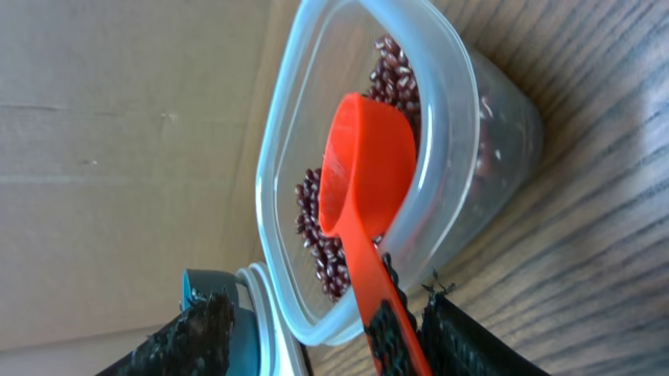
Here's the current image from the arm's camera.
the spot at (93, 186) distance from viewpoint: 0.566 m
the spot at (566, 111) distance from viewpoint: 0.122 m
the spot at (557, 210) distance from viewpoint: 0.126 m
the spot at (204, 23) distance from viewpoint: 0.441 m
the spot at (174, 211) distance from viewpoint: 0.670 m
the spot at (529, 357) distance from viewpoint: 0.137 m
